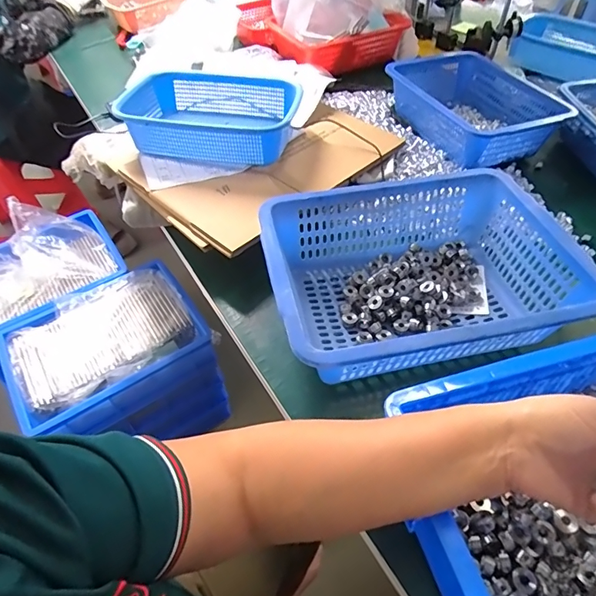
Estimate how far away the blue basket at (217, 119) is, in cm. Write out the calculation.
Edge pixels: (110, 109), (291, 125)
Actual size ≈ 31.9 cm
Size in pixels = sqrt((291 - 110)^2 + (125 - 109)^2) = 182 px
Focal length ≈ 430 px
Depth = focal length * actual size / size in pixels = 430 * 31.9 / 182 = 75.4 cm
